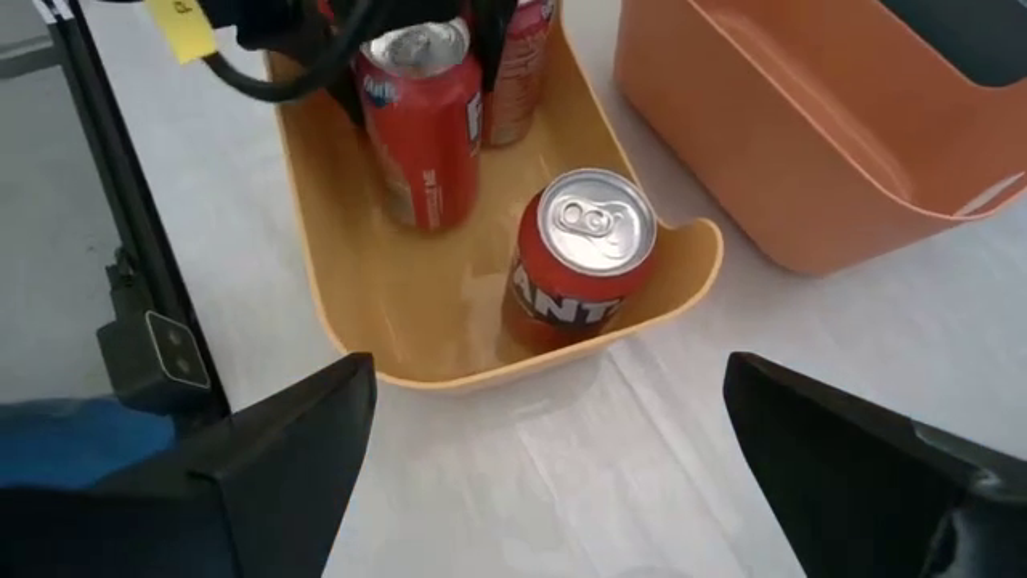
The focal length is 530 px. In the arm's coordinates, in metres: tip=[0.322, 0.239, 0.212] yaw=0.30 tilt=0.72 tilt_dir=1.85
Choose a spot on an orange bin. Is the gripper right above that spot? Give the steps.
Orange bin: pixel (886, 154)
Going straight down, the gripper lands at: (524, 449)
Error right in the picture ~ 0.293 m
Error up in the picture ~ 0.229 m
Picture right, in the arm's axes = (cos(yaw), sin(yaw)) = (cos(0.30), sin(0.30)) = (0.955, 0.296)
Picture up, in the arm's axes = (-sin(yaw), cos(yaw)) = (-0.296, 0.955)
Move = error right * picture right + error up * picture up = 0.293 * (0.955, 0.296) + 0.229 * (-0.296, 0.955) = (0.212, 0.305) m
New position = tip + move = (0.322, 0.239) + (0.212, 0.305) = (0.534, 0.544) m
Distance to move = sqrt(0.212**2 + 0.305**2) = 0.371 m
Lined up (within 0.02 m)? 0.371 >= 0.02, so no
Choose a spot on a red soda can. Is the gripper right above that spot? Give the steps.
Red soda can: pixel (586, 235)
Going straight down, the gripper lands at: (524, 449)
Error right in the picture ~ 0.023 m
Error up in the picture ~ 0.083 m
Picture right, in the arm's axes = (cos(yaw), sin(yaw)) = (cos(0.30), sin(0.30)) = (0.955, 0.296)
Picture up, in the arm's axes = (-sin(yaw), cos(yaw)) = (-0.296, 0.955)
Move = error right * picture right + error up * picture up = 0.023 * (0.955, 0.296) + 0.083 * (-0.296, 0.955) = (-0.003, 0.086) m
New position = tip + move = (0.322, 0.239) + (-0.003, 0.086) = (0.319, 0.325) m
Distance to move = sqrt((-0.003)**2 + 0.086**2) = 0.086 m
Lined up (within 0.02 m)? 0.086 >= 0.02, so no
